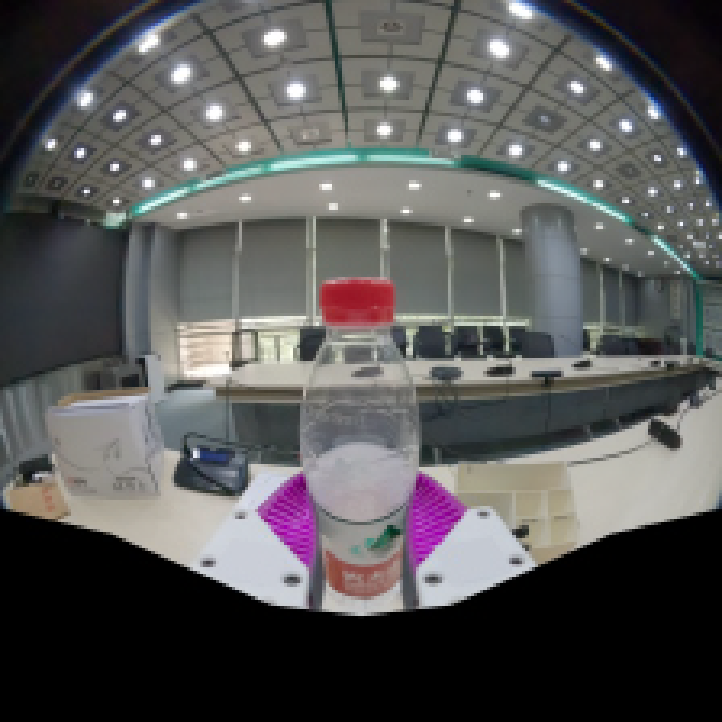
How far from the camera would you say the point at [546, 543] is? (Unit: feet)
1 ft

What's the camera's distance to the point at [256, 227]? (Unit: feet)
15 ft

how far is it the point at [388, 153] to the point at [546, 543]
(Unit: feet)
12 ft

